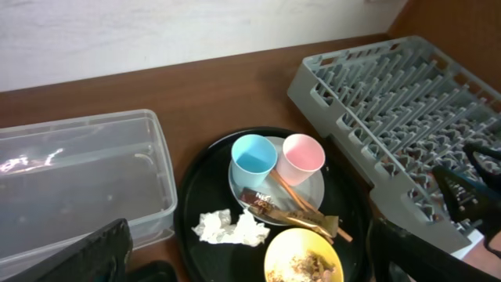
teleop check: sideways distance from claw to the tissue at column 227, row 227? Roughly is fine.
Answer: 0.04 metres left, more or less.
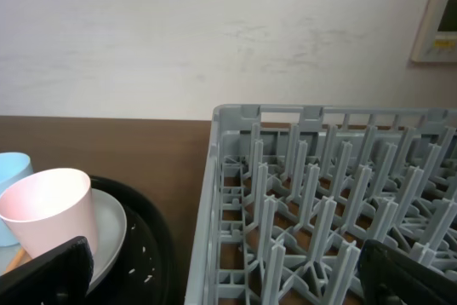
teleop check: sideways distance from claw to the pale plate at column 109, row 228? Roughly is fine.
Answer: 0.13 metres left, more or less.
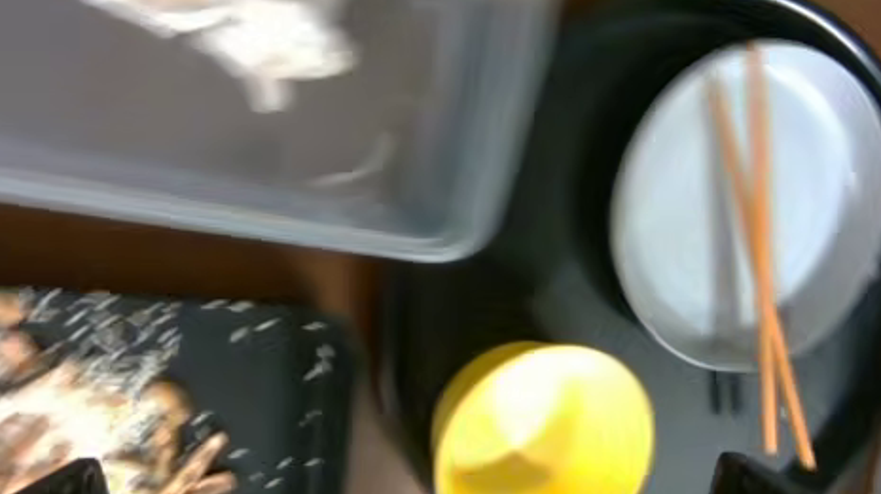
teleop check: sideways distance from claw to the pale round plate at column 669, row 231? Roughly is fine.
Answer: 0.15 metres right, more or less.
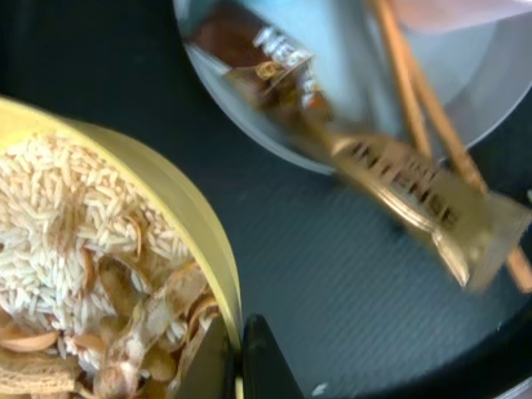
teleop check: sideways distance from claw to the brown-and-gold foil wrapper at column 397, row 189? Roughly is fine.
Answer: 0.07 metres right, more or less.
